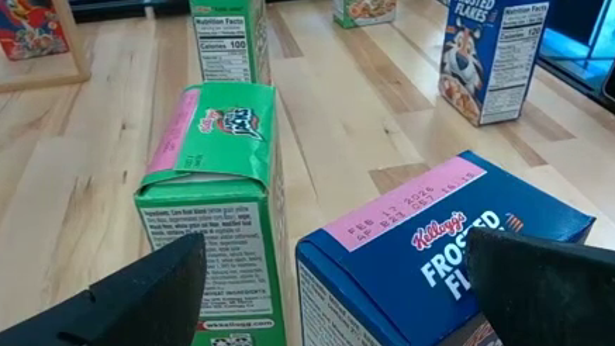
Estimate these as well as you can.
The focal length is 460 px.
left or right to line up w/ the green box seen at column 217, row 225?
left
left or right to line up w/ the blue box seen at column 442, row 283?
right
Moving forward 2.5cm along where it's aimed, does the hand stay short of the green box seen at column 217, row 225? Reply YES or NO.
YES
